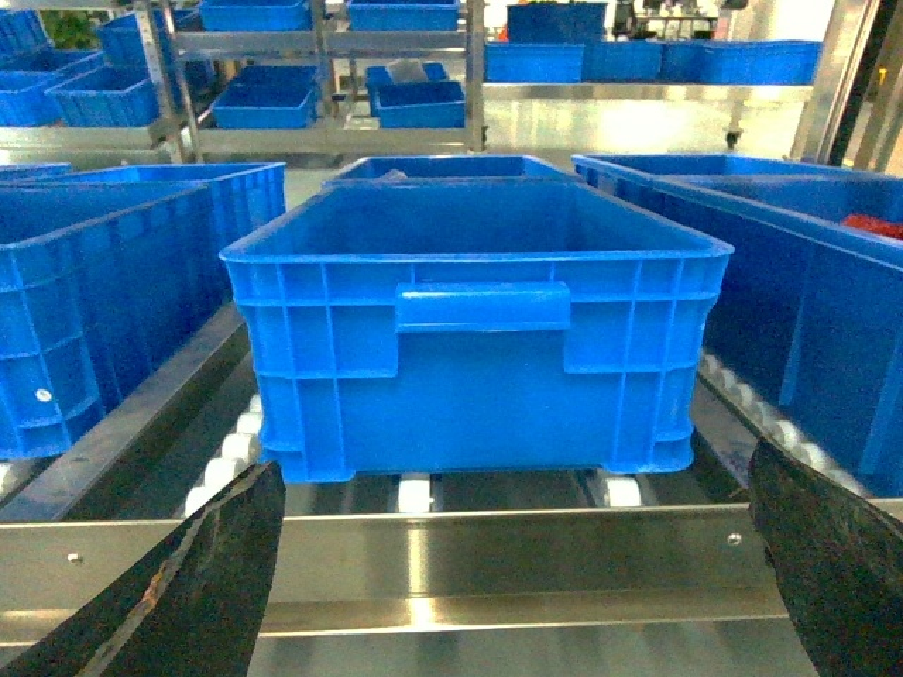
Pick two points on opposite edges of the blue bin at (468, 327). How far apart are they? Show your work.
Real size ≈ 28.4 cm
Edges: (251, 334), (705, 321)
Apparent size = √((705 - 251)² + (334 - 321)²) = 454 px
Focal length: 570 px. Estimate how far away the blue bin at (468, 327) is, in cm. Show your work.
Distance = focal length · real size / apparent size = 570 · 28.4 / 454 = 35.7 cm
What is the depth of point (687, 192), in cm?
64.3
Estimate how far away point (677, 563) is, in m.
0.357
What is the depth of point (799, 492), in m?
0.087
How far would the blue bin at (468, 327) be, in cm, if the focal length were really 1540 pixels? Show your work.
Distance = focal length · real size / apparent size = 1540 · 28.4 / 454 = 96.3 cm
